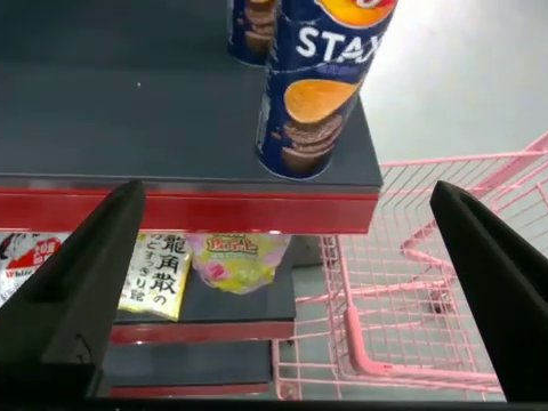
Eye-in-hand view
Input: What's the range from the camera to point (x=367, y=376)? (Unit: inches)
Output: 17.6
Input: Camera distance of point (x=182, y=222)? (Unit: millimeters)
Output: 304
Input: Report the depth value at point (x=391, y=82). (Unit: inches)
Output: 79.9
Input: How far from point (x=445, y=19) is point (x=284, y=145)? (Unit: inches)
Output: 102.6
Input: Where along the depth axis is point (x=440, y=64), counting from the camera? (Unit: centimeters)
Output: 215.9
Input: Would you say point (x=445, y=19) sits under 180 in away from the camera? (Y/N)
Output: Y
